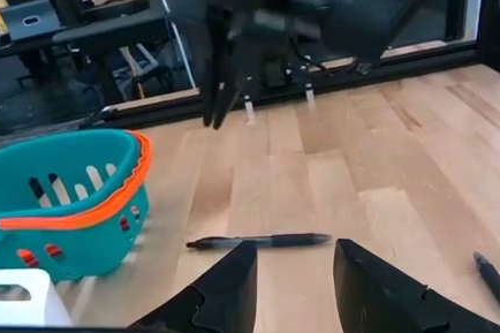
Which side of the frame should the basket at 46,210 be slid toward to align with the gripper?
right
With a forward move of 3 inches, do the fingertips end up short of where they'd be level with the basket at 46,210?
yep
